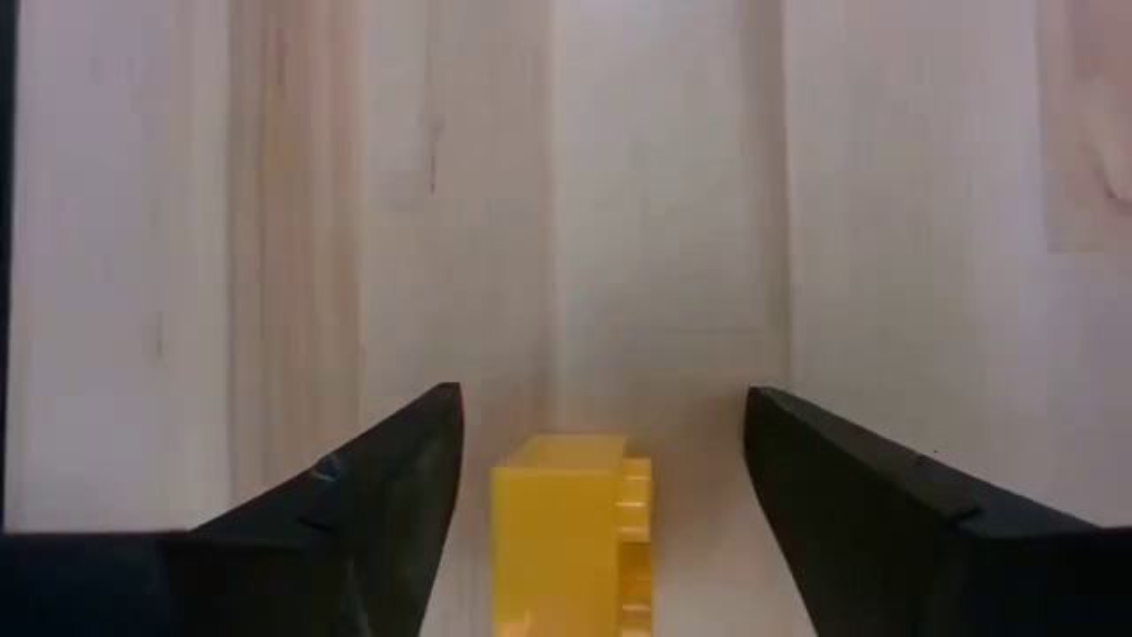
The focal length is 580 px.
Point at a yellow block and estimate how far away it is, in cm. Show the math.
Location: (572, 489)
Opposite edges: (494, 536), (650, 536)
Apparent span = 650 - 494 = 156 px
Real span ≈ 2.1 cm
Depth = focal length * real span / apparent span = 580 * 2.1 / 156 = 7.8 cm
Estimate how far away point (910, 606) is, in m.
0.07
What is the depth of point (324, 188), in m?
0.12
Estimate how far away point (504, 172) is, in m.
0.11
